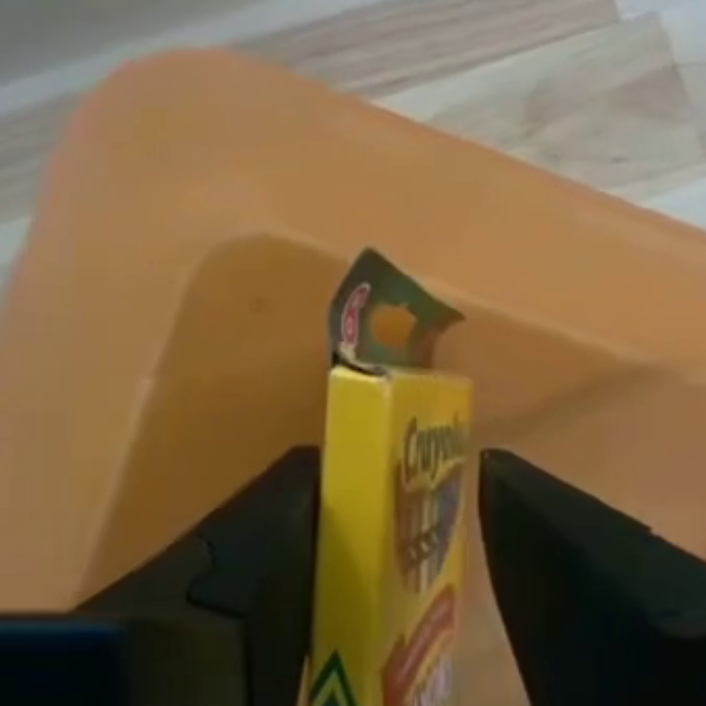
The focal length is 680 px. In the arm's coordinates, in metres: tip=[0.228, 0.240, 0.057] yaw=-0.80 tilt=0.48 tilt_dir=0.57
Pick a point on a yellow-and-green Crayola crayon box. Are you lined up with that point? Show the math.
Yellow-and-green Crayola crayon box: at (400, 405)
Going straight down, the gripper lands at: (401, 473)
Gap right in the image ≈ -0.003 m
Gap up in the image ≈ 0.010 m
Image right, in the arm's axes = (cos(yaw), sin(yaw)) = (cos(-0.80), sin(-0.80)) = (0.697, -0.717)
Image up, in the arm's axes = (-sin(yaw), cos(yaw)) = (0.717, 0.697)
Move = gap right × image right + gap up × image up = -0.003 × (0.697, -0.717) + 0.010 × (0.717, 0.697) = (0.005, 0.009) m
New position = tip + move = (0.228, 0.240) + (0.005, 0.009) = (0.233, 0.249) m
Distance to move = √(0.005² + 0.009²) = 0.010 m
Lined up (within 0.02 m)? 0.010 < 0.02, so yes
